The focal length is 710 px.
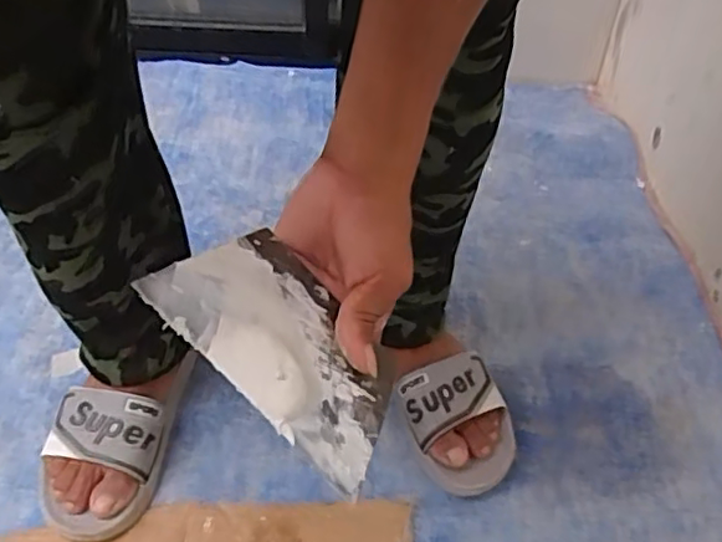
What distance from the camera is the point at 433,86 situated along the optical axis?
0.418 m

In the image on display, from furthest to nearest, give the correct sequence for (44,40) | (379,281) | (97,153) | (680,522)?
1. (680,522)
2. (97,153)
3. (44,40)
4. (379,281)

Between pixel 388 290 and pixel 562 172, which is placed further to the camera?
pixel 562 172

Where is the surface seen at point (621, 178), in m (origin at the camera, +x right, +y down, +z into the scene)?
(0.445, -0.158, 1.195)

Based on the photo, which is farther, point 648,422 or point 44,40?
point 648,422

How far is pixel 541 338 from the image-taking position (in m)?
0.892

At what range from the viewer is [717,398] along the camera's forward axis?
2.726 feet

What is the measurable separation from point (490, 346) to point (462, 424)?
16.5 cm

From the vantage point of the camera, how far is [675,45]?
42.86 inches

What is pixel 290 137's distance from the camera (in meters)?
1.251

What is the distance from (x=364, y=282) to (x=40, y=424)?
0.537 m

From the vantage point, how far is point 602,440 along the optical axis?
77.6 centimetres

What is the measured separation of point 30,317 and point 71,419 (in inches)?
9.42

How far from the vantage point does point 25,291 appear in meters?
0.945

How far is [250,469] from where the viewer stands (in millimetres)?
731

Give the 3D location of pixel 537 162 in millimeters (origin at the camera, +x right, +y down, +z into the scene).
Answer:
(304, -187, 1216)

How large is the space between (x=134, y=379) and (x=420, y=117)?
0.448 m

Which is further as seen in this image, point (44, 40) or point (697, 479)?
point (697, 479)

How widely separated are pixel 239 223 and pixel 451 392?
0.462 m

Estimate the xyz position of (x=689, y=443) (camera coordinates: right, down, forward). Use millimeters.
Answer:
(365, 192, 777)

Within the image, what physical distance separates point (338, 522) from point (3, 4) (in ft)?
1.664

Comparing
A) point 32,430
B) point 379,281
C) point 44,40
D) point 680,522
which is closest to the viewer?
point 379,281

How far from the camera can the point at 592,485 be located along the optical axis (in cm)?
73.1
